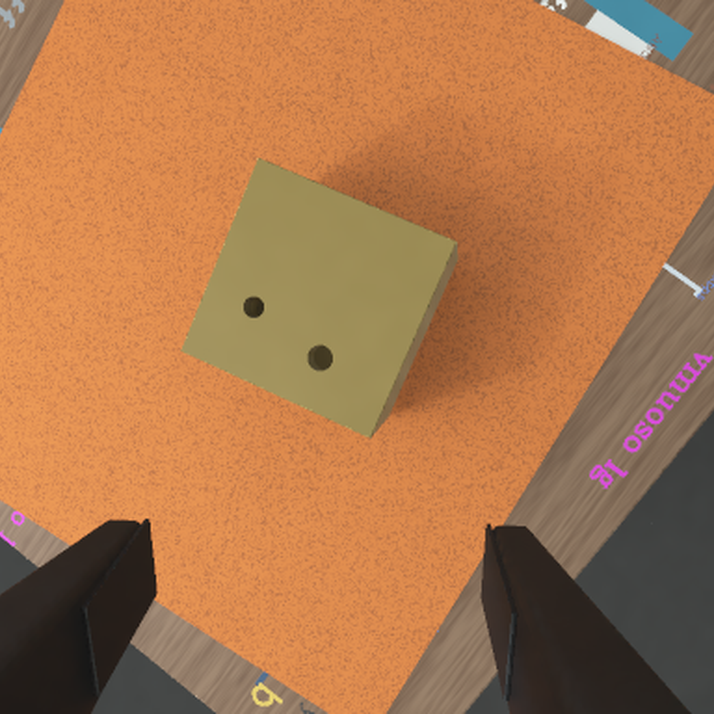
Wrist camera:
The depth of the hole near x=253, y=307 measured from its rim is 20 mm.
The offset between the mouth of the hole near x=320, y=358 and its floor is 13 mm.
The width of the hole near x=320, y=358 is 13 mm.
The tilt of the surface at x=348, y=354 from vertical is 90°.
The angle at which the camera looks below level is 80°.
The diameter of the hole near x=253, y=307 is 11 mm.
